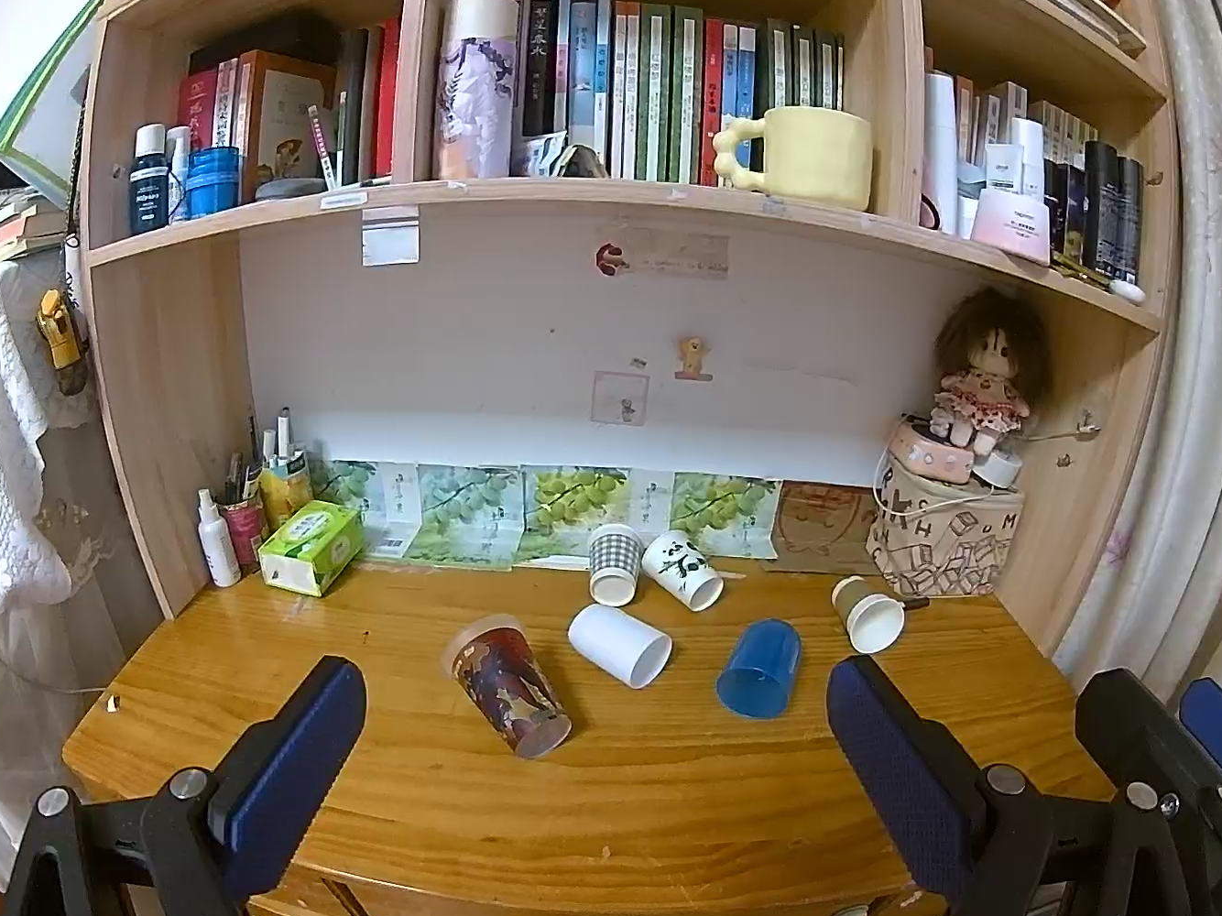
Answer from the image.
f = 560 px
### Choose which is wider in reality, the doll or the blue cup near [754, 683].
the doll

### If the robot picked up the yellow mug and set it down at the doll, would the object move farther from the camera or closer to the camera?
farther

### In camera-relative terms, what left/right, up/down and forward/back movement carries the blue cup near [754, 683] to the position of the yellow mug near [815, 150]?
right: 0.019 meters, then up: 0.436 meters, then back: 0.144 meters

